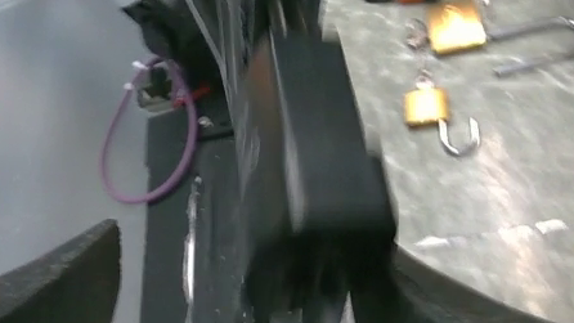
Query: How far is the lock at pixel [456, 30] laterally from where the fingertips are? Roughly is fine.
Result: Right: 8 in.
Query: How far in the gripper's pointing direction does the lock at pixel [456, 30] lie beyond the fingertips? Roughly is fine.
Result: 13 in.
